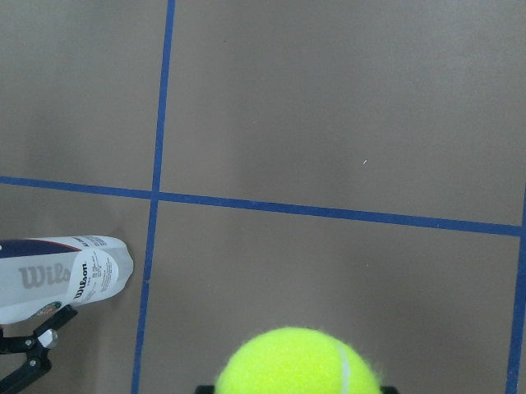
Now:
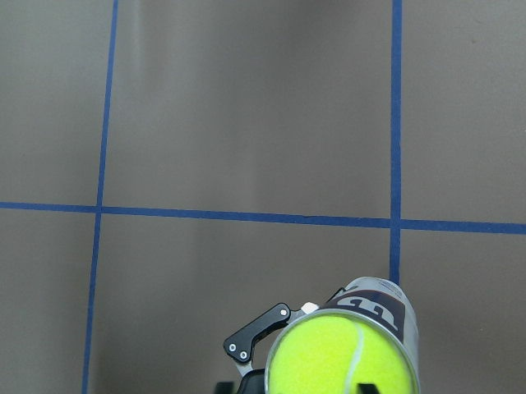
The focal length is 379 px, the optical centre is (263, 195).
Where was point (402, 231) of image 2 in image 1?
[159, 201]
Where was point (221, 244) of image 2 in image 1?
[18, 207]
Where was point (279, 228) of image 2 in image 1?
[66, 195]
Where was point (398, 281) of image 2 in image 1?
[153, 244]
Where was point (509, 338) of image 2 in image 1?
[227, 292]
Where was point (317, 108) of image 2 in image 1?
[102, 88]
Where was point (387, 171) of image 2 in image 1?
[152, 150]
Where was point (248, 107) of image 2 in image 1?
[47, 82]
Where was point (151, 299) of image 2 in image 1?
out of view
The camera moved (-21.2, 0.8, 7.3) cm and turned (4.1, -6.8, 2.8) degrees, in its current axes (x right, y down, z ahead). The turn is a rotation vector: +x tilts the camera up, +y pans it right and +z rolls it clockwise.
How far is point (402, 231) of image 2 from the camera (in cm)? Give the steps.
Same point in image 1: (159, 201)
Lens distortion: small
Without the rotation = (159, 201) rotated by (-4.1, 6.8, -2.8) degrees = (207, 232)
Parallax in x = 207 - 402 = -195 px
Pixels from centre = 207 - 263 = -56 px
Depth = (focal length * move right - pixels from centre * move ahead) / parallax = (379 * (-21.2) - (-56) * 7.3) / (-195) = (-8034.8 - (-408.8)) / (-195) = -7626 / (-195) = 39.1 cm
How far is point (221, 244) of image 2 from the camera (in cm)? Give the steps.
Same point in image 1: (18, 207)
Lens distortion: small
Without the rotation = (18, 207) rotated by (-4.1, 6.8, -2.8) degrees = (78, 243)
Parallax in x = 78 - 221 = -143 px
Pixels from centre = 78 - 263 = -185 px
Depth = (focal length * move right - pixels from centre * move ahead) / parallax = (379 * (-21.2) - (-185) * 7.3) / (-143) = (-8034.8 - (-1350.5)) / (-143) = -6684.3 / (-143) = 46.7 cm
